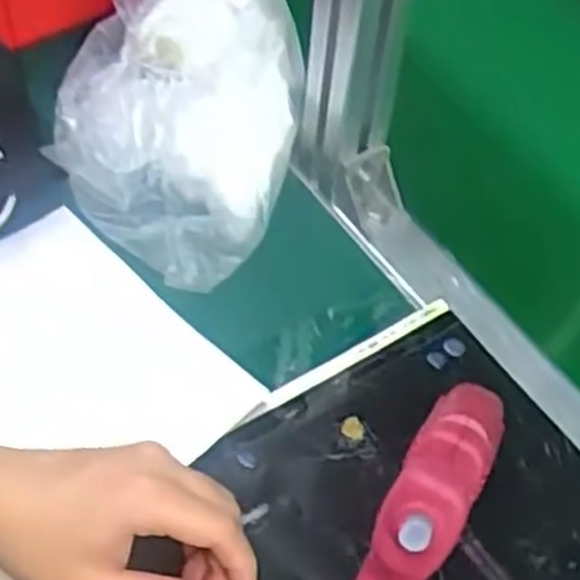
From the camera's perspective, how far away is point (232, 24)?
22.56 inches

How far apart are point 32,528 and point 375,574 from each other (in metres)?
0.147

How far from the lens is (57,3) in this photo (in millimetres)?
629

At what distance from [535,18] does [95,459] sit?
0.746 metres

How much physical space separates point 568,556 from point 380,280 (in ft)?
0.646

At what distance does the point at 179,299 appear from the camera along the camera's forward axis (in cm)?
52.9

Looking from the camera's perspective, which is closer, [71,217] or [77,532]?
[77,532]

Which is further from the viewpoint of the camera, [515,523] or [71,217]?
[71,217]

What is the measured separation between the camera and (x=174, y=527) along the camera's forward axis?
380mm

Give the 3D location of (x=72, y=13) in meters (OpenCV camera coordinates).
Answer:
(-0.146, -0.186, 0.631)

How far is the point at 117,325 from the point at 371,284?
200mm

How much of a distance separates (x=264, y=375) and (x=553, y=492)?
0.171 m

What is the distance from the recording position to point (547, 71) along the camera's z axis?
0.953 metres

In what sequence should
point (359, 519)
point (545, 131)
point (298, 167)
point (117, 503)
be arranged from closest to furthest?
point (117, 503) < point (359, 519) < point (298, 167) < point (545, 131)

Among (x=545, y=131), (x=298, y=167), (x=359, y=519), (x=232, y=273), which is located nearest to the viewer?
(x=359, y=519)

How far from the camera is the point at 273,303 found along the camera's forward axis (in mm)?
546

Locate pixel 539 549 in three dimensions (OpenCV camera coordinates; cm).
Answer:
(13.0, 13.5, 45.4)

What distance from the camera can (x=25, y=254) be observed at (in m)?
0.641

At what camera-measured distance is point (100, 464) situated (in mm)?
386

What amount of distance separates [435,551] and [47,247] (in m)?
0.389

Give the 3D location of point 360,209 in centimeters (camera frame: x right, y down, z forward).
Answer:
(4.6, -5.2, 58.9)

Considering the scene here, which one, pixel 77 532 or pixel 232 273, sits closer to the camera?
pixel 77 532

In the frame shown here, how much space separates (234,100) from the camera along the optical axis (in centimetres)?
57.2
